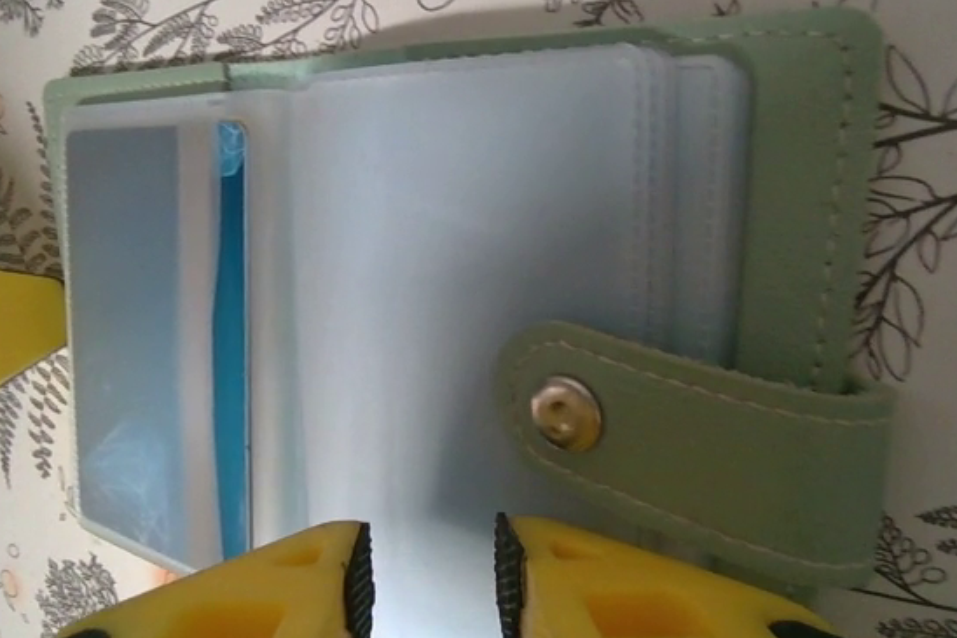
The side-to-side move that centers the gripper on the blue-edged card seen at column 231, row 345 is 0.036 m left.
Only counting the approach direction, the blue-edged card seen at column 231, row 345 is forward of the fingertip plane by 0.038 m.
